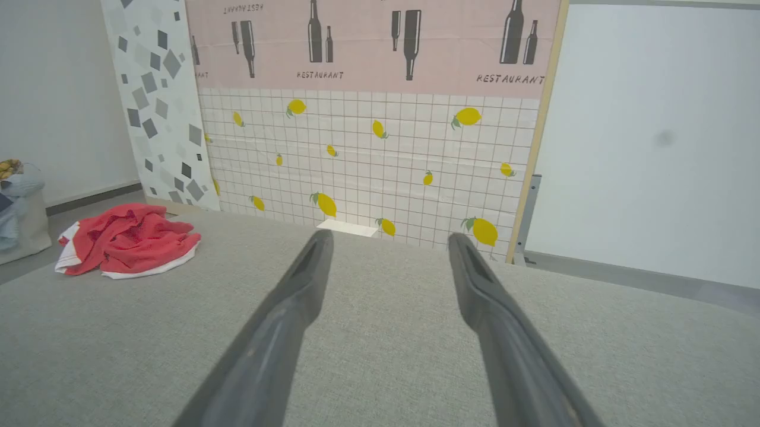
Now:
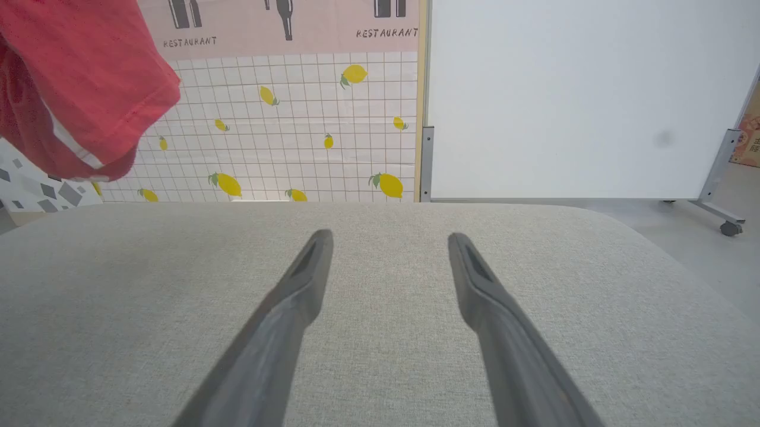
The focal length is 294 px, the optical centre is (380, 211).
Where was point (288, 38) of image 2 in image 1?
[409, 78]
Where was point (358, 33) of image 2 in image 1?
[479, 77]
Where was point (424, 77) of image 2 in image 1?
[543, 127]
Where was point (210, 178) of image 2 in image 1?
[312, 196]
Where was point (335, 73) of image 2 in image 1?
[448, 114]
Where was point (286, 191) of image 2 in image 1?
[377, 219]
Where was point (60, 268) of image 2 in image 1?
[197, 275]
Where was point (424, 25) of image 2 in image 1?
[552, 74]
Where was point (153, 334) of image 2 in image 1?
hidden
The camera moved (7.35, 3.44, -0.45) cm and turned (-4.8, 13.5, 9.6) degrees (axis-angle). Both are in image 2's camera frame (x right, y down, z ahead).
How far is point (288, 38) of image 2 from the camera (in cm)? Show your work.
Same point in image 1: (409, 78)
Lens distortion: small
With the camera's turn undone = (409, 78) rotated by (4.8, -13.5, -9.6) degrees = (313, 48)
Parallax in x = 313 - 288 = 25 px
Pixels from centre = 313 - 380 = -67 px
Depth = (focal length · move right - pixels from centre · move ahead) / parallax = (294 · 7.35 - (-67) · (-0.45)) / 25 = (2160.9 - 30.15) / 25 = 2130.75 / 25 = 85.2 cm
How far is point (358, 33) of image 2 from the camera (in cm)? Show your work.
Same point in image 1: (479, 77)
Lens distortion: small
With the camera's turn undone = (479, 77) rotated by (4.8, -13.5, -9.6) degrees = (384, 43)
Parallax in x = 384 - 358 = 26 px
Pixels from centre = 384 - 380 = 4 px
Depth = (focal length · move right - pixels from centre · move ahead) / parallax = (294 · 7.35 - 4 · (-0.45)) / 26 = (2160.9 - (-1.8)) / 26 = 2162.7 / 26 = 83.2 cm
